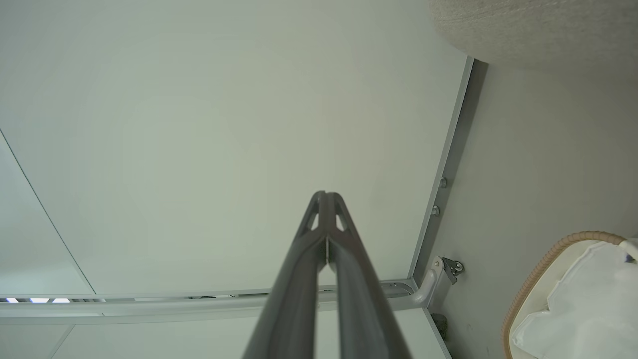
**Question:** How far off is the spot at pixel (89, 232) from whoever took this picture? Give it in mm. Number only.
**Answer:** 718

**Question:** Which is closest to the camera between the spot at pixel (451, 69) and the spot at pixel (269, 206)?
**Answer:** spot at pixel (451, 69)

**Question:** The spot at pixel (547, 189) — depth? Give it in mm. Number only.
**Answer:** 476

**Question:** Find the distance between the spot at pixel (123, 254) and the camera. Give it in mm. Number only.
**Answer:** 772

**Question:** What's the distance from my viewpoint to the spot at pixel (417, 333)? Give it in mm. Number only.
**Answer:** 738

